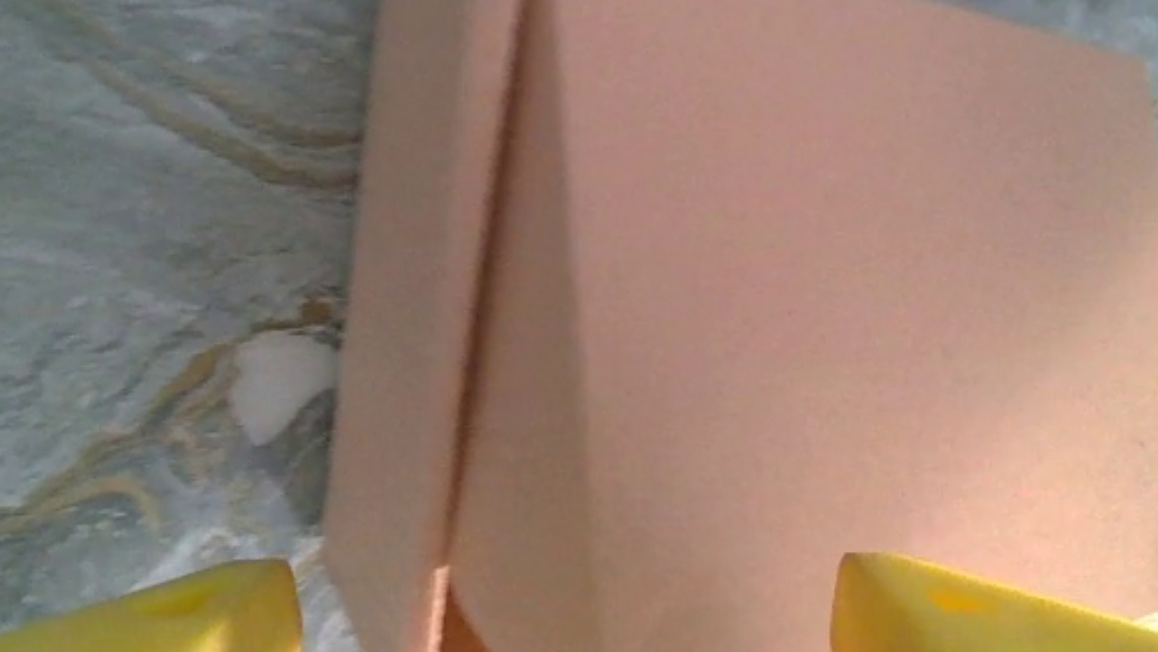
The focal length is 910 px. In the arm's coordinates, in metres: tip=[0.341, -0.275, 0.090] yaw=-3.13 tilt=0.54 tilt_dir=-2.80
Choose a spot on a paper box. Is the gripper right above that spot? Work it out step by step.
Paper box: at (766, 264)
Where the gripper would land: (449, 482)
Error right in the image ≈ 0.040 m
Error up in the image ≈ 0.027 m
Image right, in the arm's axes = (cos(yaw), sin(yaw)) = (cos(-3.13), sin(-3.13)) = (-1.000, -0.012)
Image up, in the arm's axes = (-sin(yaw), cos(yaw)) = (0.012, -1.000)
Move = error right × image right + error up × image up = 0.040 × (-1.000, -0.012) + 0.027 × (0.012, -1.000) = (-0.040, -0.027) m
New position = tip + move = (0.341, -0.275) + (-0.040, -0.027) = (0.301, -0.302) m
Length of the move = √((-0.040)² + (-0.027)²) = 0.048 m
Lined up (within 0.02 m)? 0.048 ≥ 0.02, so no
